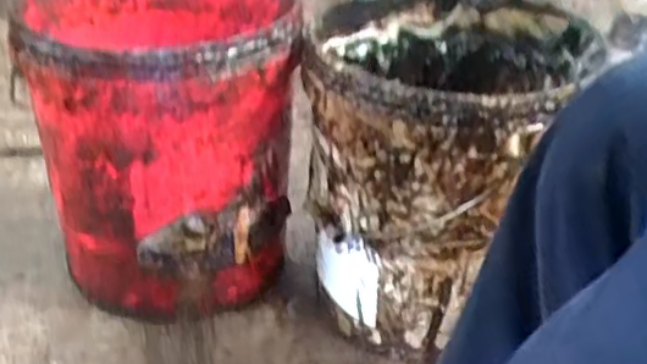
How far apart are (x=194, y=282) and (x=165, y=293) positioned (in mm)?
38

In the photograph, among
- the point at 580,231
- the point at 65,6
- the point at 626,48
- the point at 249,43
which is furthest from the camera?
the point at 626,48

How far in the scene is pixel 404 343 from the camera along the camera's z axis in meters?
0.829

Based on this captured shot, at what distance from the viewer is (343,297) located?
84.8cm

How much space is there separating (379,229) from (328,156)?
8.8cm

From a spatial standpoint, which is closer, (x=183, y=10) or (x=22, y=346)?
(x=22, y=346)

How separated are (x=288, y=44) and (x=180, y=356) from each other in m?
0.355

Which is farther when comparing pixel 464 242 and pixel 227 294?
pixel 227 294

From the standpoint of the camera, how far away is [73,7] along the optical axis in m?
0.974

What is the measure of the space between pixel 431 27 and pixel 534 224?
0.540 meters

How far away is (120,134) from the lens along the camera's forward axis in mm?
769

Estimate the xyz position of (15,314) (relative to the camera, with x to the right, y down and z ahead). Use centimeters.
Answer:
(-34.7, 14.9, 88.1)

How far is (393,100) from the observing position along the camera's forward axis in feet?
2.213

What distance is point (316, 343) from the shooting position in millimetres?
865

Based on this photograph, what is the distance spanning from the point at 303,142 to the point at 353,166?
0.442m

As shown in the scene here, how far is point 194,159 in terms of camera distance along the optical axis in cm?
78.3

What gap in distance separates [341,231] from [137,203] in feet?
0.696

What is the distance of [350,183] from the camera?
0.764 meters

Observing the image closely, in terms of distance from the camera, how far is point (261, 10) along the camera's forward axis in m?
1.008

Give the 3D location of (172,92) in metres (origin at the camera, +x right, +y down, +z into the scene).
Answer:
(-0.140, -0.083, 0.726)

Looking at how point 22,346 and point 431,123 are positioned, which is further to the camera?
point 22,346

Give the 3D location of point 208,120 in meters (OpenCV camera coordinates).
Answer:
(-0.112, -0.060, 0.757)

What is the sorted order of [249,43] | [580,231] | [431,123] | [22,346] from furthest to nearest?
[22,346], [249,43], [431,123], [580,231]
